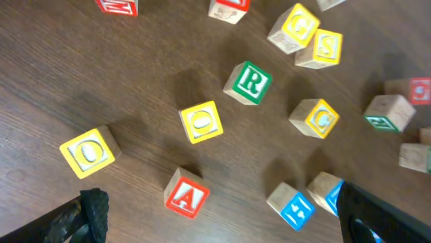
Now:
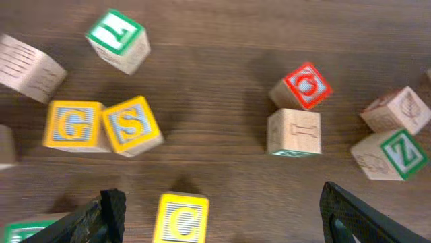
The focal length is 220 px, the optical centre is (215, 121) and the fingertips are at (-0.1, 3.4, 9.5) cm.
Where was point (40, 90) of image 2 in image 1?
out of view
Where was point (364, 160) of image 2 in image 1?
[407, 153]
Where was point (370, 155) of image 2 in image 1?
[415, 152]
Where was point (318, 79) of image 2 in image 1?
[428, 92]
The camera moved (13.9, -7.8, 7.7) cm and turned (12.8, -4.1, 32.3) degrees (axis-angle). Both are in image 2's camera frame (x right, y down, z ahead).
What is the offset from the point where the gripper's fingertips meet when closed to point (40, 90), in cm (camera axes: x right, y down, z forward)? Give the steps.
In image 1: out of view, so can't triangulate
Estimated depth ≈ 15.9 cm
Right of the camera ≈ -12.9 cm
Down from the camera ≈ -2.3 cm
From the fingertips = (right, down, depth) - fingertips = (-12.9, -2.3, 15.9) - (-0.1, 3.4, 9.5) = (-12.8, -5.7, 6.4) cm
Is that point where the fingertips would close? no
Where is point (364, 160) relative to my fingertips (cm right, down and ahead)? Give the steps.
In image 1: (407, 153)
Lens distortion: small
Without the rotation = (407, 153) rotated by (-12.8, 4.1, -32.3) degrees = (436, 84)
Parallax in y = 84 - 160 = -76 px
Pixels from centre = 84 - 121 = -37 px
Depth = (focal length * move down - pixels from centre * move ahead) / parallax = (220 * (-7.8) - (-37) * 7.7) / (-76) = (-1716 - (-284.9)) / (-76) = -1431.1 / (-76) = 18.8 cm
Right of the camera ≈ 12.9 cm
Down from the camera ≈ 3.3 cm
From the fingertips = (right, down, depth) - fingertips = (12.9, 3.3, 18.8) - (-0.1, 3.4, 9.5) = (13.0, -0.1, 9.3) cm
Is that point where the fingertips would close? no
